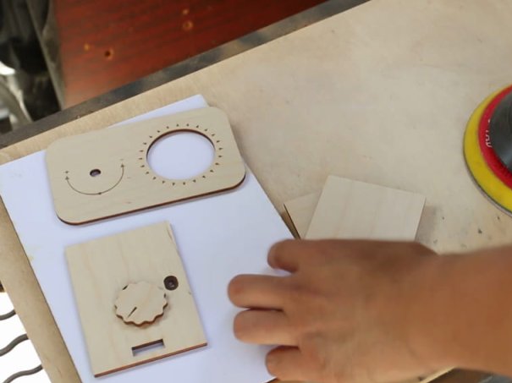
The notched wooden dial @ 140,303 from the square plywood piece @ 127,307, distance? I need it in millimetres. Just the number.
10
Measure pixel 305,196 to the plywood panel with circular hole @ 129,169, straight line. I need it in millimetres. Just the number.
143
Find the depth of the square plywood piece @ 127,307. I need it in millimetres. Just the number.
823
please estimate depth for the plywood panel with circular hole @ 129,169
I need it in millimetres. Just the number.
909
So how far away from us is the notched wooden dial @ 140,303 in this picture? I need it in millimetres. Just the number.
823
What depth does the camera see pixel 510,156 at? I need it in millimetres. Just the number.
917
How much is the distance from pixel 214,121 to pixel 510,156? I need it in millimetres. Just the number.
246
